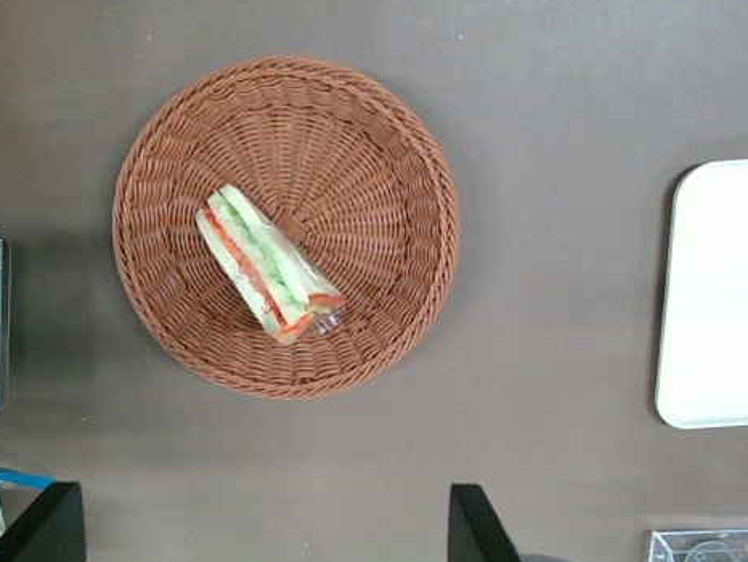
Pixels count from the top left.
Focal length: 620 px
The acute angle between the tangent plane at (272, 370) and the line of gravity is 33°.
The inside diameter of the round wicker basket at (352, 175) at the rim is 0.275 m.
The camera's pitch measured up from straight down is 16°.
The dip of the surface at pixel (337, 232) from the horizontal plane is 1°.
